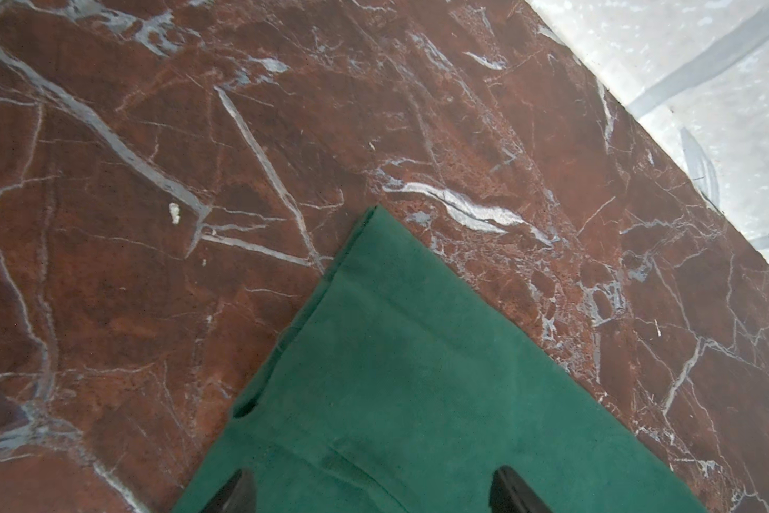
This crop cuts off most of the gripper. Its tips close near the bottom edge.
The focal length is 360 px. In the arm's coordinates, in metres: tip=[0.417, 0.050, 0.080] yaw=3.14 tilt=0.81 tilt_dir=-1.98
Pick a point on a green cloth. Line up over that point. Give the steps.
Green cloth: at (402, 393)
Spot straight below the gripper: (310, 453)
Gap right in the picture ≈ 0.045 m
Gap up in the picture ≈ 0.023 m
Picture right, in the arm's axes = (cos(yaw), sin(yaw)) = (cos(3.14), sin(3.14)) = (-1.000, 0.002)
Picture up, in the arm's axes = (-sin(yaw), cos(yaw)) = (-0.002, -1.000)
Move = gap right × picture right + gap up × picture up = 0.045 × (-1.000, 0.002) + 0.023 × (-0.002, -1.000) = (-0.045, -0.023) m
New position = tip + move = (0.417, 0.050) + (-0.045, -0.023) = (0.372, 0.027) m
Length of the move = √((-0.045)² + (-0.023)²) = 0.051 m
Lined up already (within 0.02 m)? 0.051 ≥ 0.02, so no
